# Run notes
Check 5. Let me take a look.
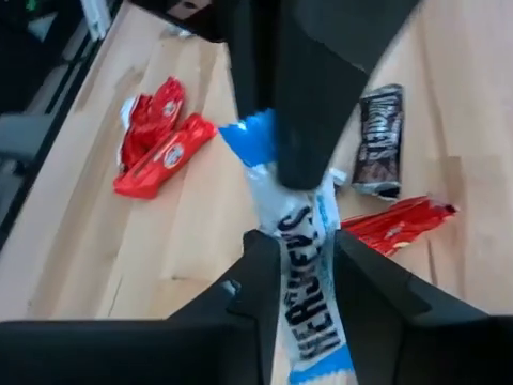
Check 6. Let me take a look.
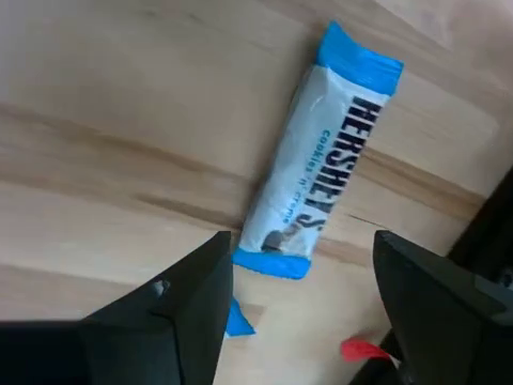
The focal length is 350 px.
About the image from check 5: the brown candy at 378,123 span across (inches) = 1.0
